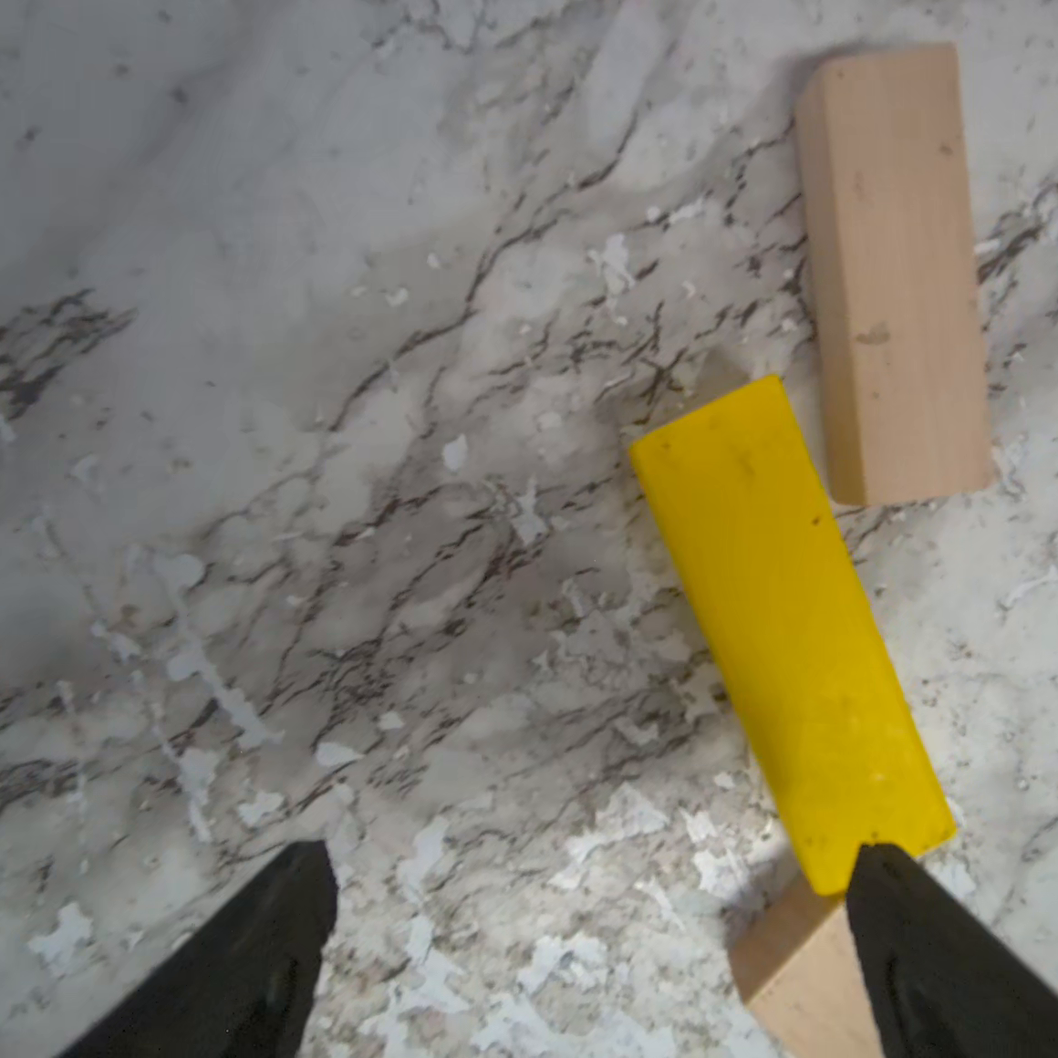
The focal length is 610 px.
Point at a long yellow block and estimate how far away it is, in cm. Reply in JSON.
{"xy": [723, 467], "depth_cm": 10.8}
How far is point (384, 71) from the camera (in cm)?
12.2
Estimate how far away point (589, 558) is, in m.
0.130
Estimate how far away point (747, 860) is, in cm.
13.5
